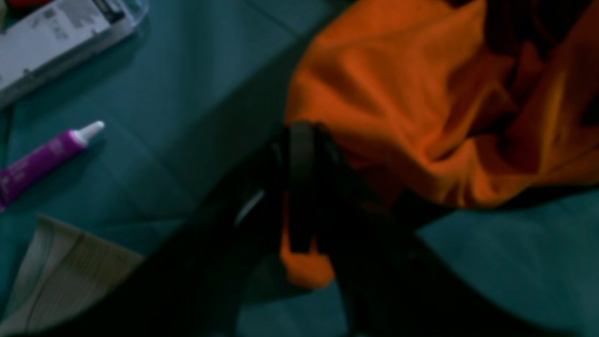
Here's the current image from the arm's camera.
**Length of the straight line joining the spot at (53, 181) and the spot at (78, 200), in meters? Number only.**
0.023

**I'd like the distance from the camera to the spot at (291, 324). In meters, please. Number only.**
0.180

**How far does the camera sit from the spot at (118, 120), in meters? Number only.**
0.214

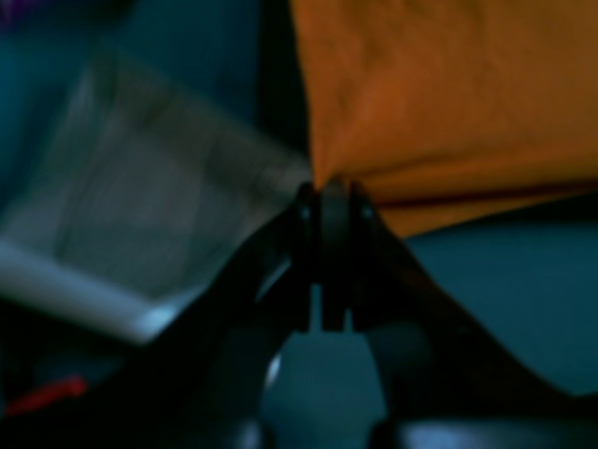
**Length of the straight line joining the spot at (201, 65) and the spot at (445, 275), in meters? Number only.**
0.158

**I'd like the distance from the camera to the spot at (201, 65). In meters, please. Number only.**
0.157

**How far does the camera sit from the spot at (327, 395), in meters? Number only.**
0.175

